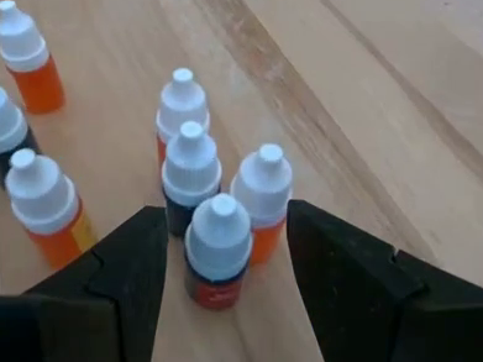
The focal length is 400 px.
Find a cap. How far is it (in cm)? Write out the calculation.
Location: (219, 241)
Endpoints: (185, 237), (251, 237)
Size in pixels = 251 - 185 = 66 px
Actual size ~ 1.7 cm
Depth = focal length * actual size / size in pixels = 400 * 1.7 / 66 = 10.3 cm
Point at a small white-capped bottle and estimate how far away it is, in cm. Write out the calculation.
Location: (192, 167)
Endpoints: (162, 181), (220, 174)
Size in pixels = sqrt((220 - 162)**2 + (181 - 174)**2) = 58 px
Actual size ~ 1.7 cm
Depth = focal length * actual size / size in pixels = 400 * 1.7 / 58 = 11.7 cm
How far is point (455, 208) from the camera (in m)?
0.148
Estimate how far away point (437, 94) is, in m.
0.184
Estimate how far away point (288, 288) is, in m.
0.130
